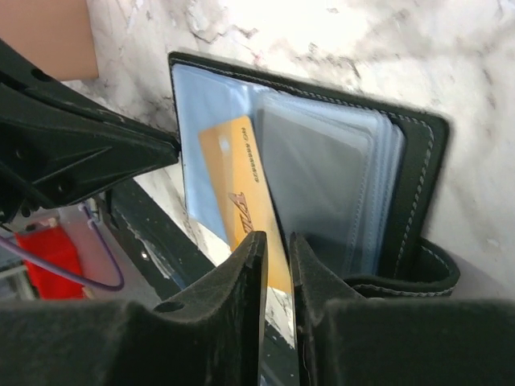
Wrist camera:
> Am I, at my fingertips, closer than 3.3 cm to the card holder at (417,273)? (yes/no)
no
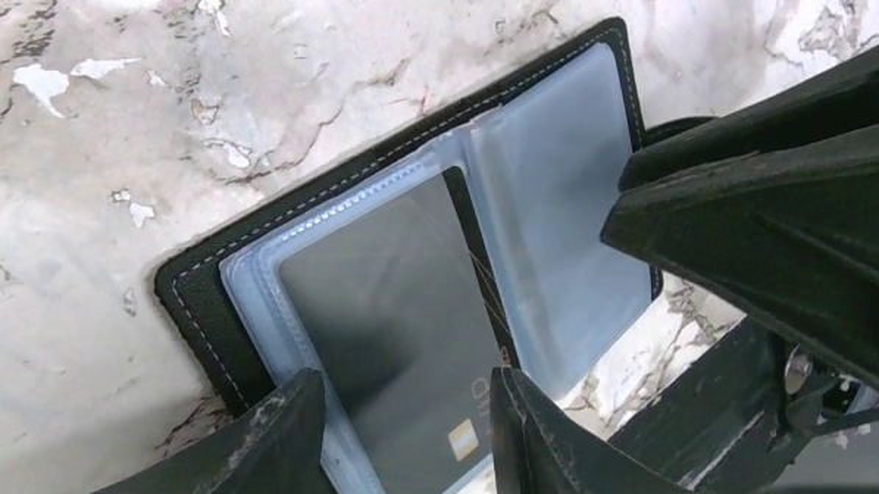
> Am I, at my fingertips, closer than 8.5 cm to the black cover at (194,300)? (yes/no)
yes
